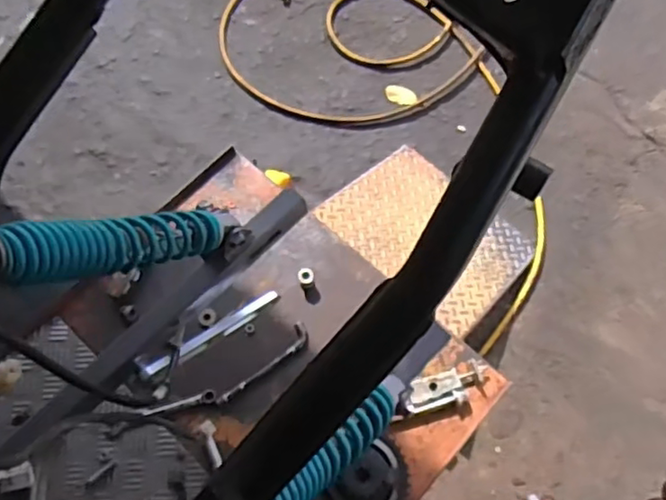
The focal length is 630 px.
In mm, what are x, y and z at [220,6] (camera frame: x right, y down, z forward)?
(-312, -678, 1768)

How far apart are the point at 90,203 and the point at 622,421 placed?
1311 millimetres

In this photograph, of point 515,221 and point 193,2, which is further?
point 193,2

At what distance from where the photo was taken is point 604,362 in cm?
135.6

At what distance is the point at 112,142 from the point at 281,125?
1.408 ft

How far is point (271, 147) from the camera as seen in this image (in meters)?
1.509

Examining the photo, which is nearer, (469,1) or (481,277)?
(469,1)

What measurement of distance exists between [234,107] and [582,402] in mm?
1082

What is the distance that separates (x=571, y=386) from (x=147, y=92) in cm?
126.5

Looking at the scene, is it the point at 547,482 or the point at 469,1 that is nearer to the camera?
the point at 469,1

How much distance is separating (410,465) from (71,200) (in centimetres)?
106.8

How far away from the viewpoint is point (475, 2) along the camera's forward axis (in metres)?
0.236

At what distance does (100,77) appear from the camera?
1.739 m

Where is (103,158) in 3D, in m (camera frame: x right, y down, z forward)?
(-0.572, -0.229, 1.593)

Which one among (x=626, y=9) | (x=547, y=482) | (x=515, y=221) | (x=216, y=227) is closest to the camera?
(x=216, y=227)

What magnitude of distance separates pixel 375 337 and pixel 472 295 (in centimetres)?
112.2

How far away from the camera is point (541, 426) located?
1.326 m

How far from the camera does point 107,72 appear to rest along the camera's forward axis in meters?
1.761

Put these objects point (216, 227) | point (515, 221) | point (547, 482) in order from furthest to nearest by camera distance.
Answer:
point (515, 221), point (547, 482), point (216, 227)

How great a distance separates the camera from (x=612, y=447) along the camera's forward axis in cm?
131.4

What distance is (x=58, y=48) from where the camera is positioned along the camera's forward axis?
31.9 centimetres

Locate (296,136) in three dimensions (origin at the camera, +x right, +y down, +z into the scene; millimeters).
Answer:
(-90, -282, 1573)

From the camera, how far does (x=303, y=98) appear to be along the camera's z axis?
64.38 inches
